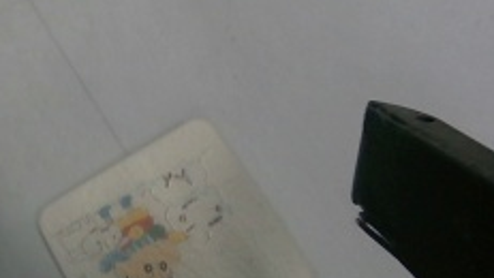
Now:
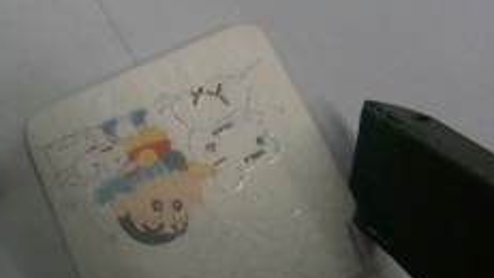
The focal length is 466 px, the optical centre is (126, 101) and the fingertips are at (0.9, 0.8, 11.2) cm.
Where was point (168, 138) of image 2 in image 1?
[150, 215]
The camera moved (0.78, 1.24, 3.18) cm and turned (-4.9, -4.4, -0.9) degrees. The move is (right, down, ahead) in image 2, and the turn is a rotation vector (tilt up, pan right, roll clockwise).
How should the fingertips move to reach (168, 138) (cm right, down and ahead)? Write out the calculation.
Same point in image 1: (150, 215)
Lens distortion: small
Corrected for the turn = (150, 215) rotated by (4.9, 4.4, 0.9) degrees = (184, 175)
Disparity in y = 175 - 138 = 37 px
Pixels from centre = 175 - 101 = 74 px
Depth = (focal length * move down - pixels from centre * move ahead) / disparity = (466 * 1.24 - 74 * 3.18) / 37 = (577.84 - 235.32) / 37 = 342.52 / 37 = 9.3 cm
Right of the camera = (x - centre x) * depth / focal length = (168 - 126) * 9.3 / 466 = 0.8 cm
Down from the camera = (y - centre y) * depth / focal length = (138 - 101) * 9.3 / 466 = 0.7 cm
From the fingertips = (right, down, depth) - fingertips = (0.8, 0.7, 9.3) - (0.9, 0.8, 11.2) = (-0.1, -0.1, -1.9) cm
Is that point where the fingertips would close? yes
